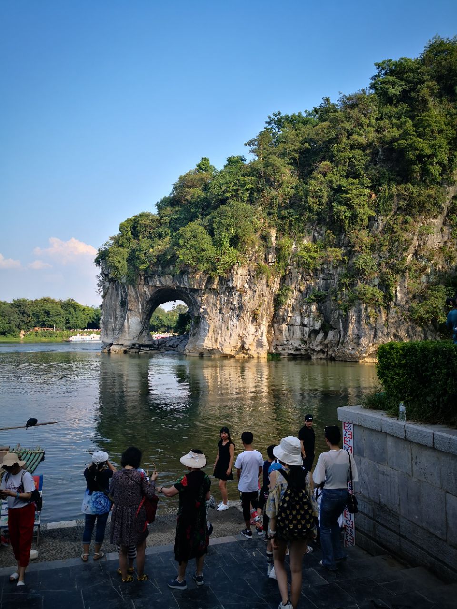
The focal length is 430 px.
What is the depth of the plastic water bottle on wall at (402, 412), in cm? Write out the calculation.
Endpoints: (402, 402), (402, 420)
Real size ≈ 23.9 cm
Size in pixels = 420 − 402 = 18 px
Distance from the camera = focal length × real size / size in pixels = 430 × 23.9 / 18 = 570.9 cm
